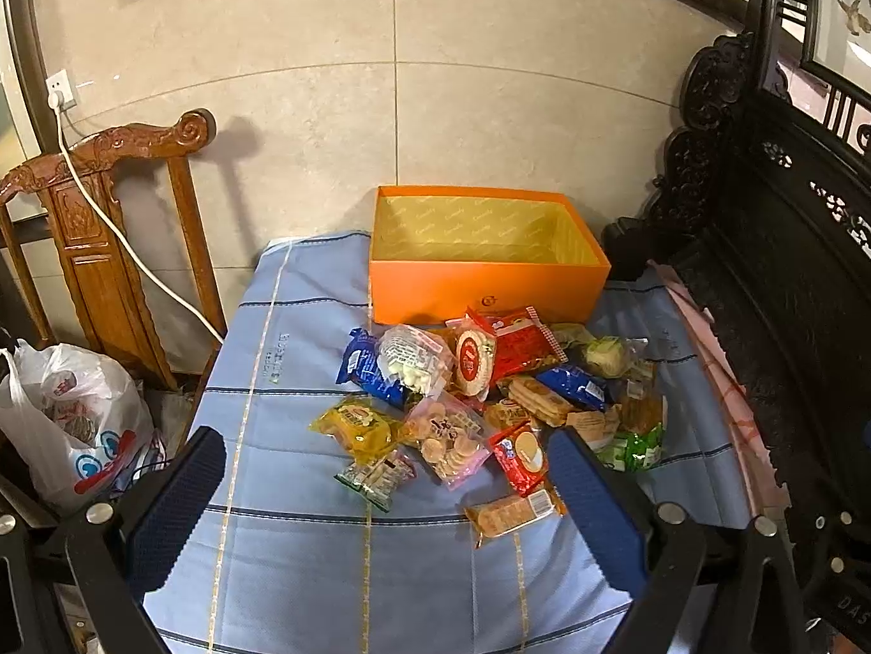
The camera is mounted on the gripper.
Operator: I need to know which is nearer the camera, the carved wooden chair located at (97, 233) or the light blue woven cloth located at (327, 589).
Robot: Going with the light blue woven cloth.
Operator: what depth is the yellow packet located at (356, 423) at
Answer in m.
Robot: Roughly 0.410 metres.
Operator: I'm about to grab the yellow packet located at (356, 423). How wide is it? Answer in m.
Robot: 0.055 metres, roughly.
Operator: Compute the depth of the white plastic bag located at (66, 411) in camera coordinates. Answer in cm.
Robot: The depth is 57.0 centimetres.
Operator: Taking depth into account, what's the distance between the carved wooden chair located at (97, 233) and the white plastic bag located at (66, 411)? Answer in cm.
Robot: I'd say 35.2 centimetres.
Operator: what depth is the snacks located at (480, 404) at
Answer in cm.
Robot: Somewhere near 43.6 centimetres.
